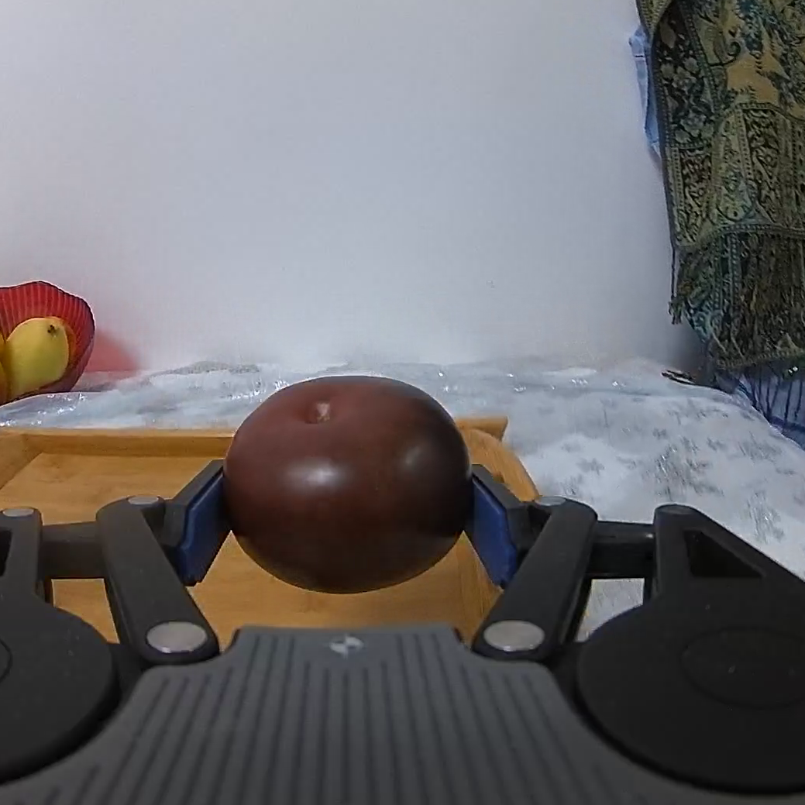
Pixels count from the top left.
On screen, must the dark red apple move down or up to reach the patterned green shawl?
up

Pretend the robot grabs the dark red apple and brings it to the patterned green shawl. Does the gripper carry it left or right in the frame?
right

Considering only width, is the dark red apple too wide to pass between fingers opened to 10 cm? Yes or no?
no

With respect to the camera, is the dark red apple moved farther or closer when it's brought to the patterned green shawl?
farther

